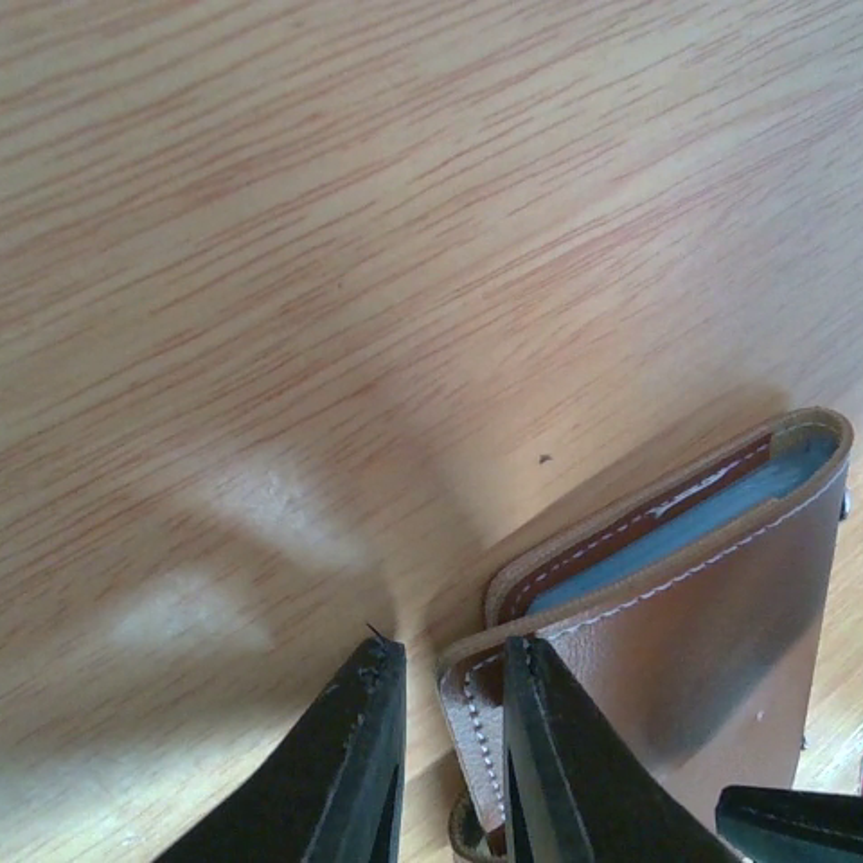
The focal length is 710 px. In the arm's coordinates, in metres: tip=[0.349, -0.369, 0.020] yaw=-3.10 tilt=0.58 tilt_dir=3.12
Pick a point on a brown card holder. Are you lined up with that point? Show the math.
Brown card holder: at (693, 648)
Going straight down, the gripper lands at: (453, 675)
Error right in the picture ≈ 0.039 m
Error up in the picture ≈ -0.009 m (measured parallel to the ground, though from here the point appears above the landing spot)
Picture right, in the arm's axes = (cos(yaw), sin(yaw)) = (cos(-3.10), sin(-3.10)) = (-0.999, -0.042)
Picture up, in the arm's axes = (-sin(yaw), cos(yaw)) = (0.042, -0.999)
Move = error right × picture right + error up × picture up = 0.039 × (-0.999, -0.042) + (-0.009) × (0.042, -0.999) = (-0.039, 0.007) m
Goal = tip + move = (0.349, -0.369) + (-0.039, 0.007) = (0.310, -0.362) m
Distance to move = √((-0.039)² + 0.007²) = 0.040 m
Lined up (within 0.02 m)? 0.040 ≥ 0.02, so no
